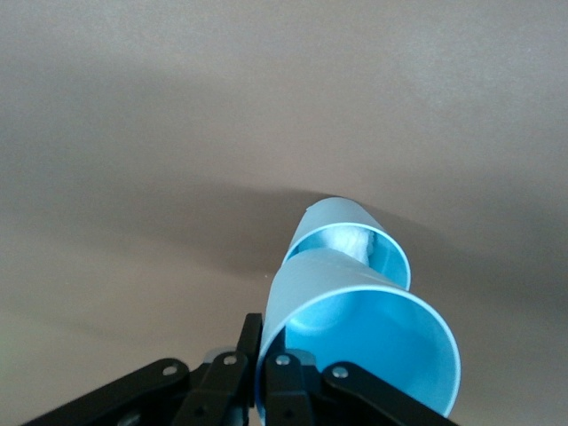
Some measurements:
> Estimate the real-world distance between pixel <391, 366> and the blue cup located at <363, 346>.
2.3 centimetres
> Pixel <398, 410> vs the blue cup located at <363, 346>: is the first one nearer the camera? True or false?
true
> For the log: distance between pixel <446, 335> and pixel <398, 410>?
5.2 centimetres
> I need to know which of pixel <391, 366> and pixel <83, 295> is farther from the camera.
pixel <83, 295>
> How far is pixel <83, 295> away from pixel <120, 99>?
18.3 centimetres
